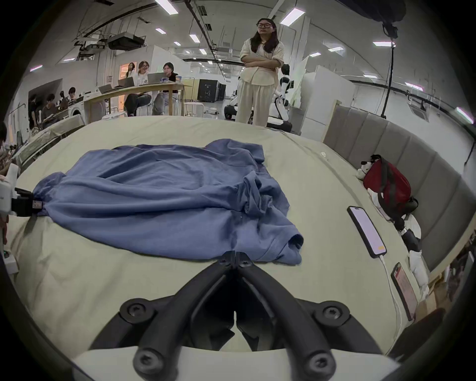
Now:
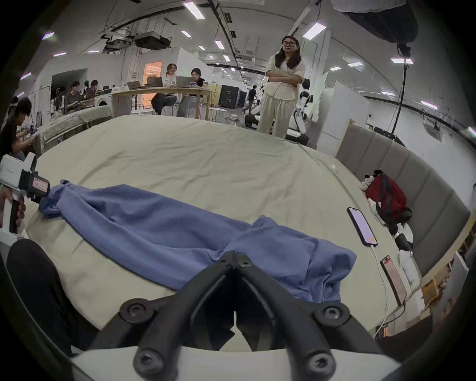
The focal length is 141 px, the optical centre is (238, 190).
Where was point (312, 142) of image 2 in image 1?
[296, 129]
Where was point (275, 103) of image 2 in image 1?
[253, 89]
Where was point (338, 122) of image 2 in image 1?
[322, 107]
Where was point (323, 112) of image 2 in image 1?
[305, 97]
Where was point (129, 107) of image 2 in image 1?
[102, 113]
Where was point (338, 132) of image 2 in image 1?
[322, 117]
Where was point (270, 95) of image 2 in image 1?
[247, 81]
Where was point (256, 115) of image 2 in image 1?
[235, 106]
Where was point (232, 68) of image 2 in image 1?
[209, 62]
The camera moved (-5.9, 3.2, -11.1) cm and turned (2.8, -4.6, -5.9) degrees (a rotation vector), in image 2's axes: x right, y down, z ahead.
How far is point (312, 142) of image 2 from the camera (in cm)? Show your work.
In image 1: (296, 129)
Lens distortion: too large to triangulate
Depth ≈ 291.4 cm
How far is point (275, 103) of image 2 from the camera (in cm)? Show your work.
In image 1: (253, 89)
Lens distortion: too large to triangulate
Depth ≈ 126.8 cm
